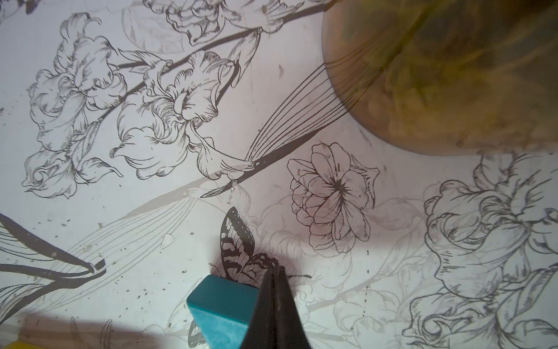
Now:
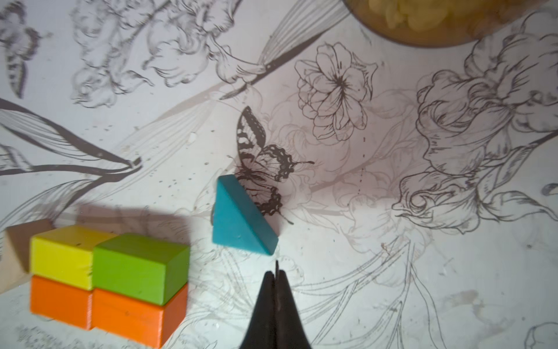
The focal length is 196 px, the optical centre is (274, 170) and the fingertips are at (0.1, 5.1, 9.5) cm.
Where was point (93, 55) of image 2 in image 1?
[51, 136]
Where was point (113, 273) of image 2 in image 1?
out of view
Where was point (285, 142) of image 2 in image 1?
[277, 251]
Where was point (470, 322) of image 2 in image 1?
out of view
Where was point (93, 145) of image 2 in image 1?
[46, 242]
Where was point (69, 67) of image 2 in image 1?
[22, 149]
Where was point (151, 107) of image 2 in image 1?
[119, 201]
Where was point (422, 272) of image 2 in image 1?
out of view
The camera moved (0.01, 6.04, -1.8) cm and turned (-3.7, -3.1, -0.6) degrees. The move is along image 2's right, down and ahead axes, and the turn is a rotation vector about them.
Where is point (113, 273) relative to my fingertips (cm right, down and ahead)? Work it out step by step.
In image 1: out of view, so can't triangulate
Estimated depth: about 14.3 cm
Right of the camera: about -11.8 cm
Down from the camera: about 7.0 cm
From the fingertips = (right, down, depth) - fingertips = (-11.8, 7.0, 14.3) - (0.1, 5.1, 9.5) = (-11.9, 1.9, 4.8) cm
If I closed now, would that point be between the fingertips? no
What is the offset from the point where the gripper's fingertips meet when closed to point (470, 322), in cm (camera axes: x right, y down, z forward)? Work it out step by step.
In image 1: out of view, so can't triangulate
Estimated depth: about 13.2 cm
Right of the camera: about 13.2 cm
Down from the camera: about 9.5 cm
From the fingertips = (right, down, depth) - fingertips = (13.2, 9.5, 13.2) - (0.1, 5.1, 9.5) = (13.1, 4.4, 3.7) cm
If I closed now, would that point be between the fingertips? no
